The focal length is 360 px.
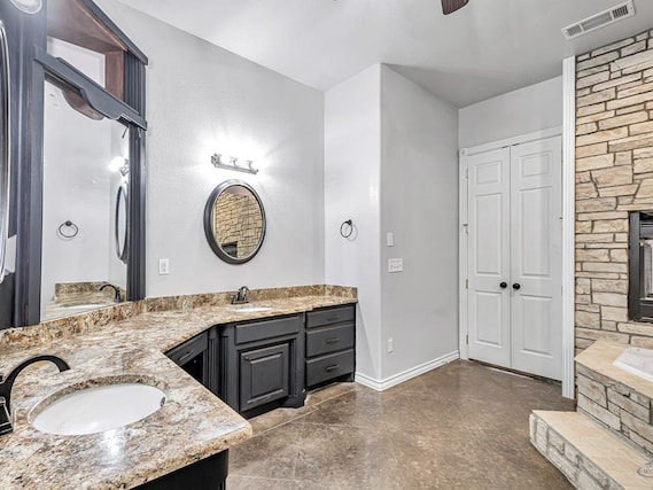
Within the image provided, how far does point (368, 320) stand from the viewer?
3.25 metres

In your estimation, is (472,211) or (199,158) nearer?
(199,158)

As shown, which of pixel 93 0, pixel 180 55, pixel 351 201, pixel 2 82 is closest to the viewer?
pixel 2 82

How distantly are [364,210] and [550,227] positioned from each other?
1.81m

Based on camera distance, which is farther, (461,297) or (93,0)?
(461,297)

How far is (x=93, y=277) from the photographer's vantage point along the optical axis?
2.05m

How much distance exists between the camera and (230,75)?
117 inches

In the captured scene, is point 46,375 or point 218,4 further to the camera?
point 218,4

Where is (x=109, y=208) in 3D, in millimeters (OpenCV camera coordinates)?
(-1361, -230, 2176)

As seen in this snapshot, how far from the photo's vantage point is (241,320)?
7.85ft

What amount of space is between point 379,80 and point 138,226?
7.72ft

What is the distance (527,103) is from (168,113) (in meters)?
3.40

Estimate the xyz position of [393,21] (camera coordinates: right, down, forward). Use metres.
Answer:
(0.48, -1.62, 2.60)

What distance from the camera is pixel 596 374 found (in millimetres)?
2204

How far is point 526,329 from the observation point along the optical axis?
3.63 m

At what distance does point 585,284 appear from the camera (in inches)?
116

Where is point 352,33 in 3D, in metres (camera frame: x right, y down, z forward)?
(0.20, -1.63, 2.75)

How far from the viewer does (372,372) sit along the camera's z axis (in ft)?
10.5

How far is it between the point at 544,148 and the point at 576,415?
2.42 meters

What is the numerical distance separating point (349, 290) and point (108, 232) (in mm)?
2070

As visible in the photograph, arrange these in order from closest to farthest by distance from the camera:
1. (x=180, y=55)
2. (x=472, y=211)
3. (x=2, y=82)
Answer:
(x=2, y=82) < (x=180, y=55) < (x=472, y=211)

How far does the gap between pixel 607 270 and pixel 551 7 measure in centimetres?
196

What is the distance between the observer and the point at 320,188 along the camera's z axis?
145 inches
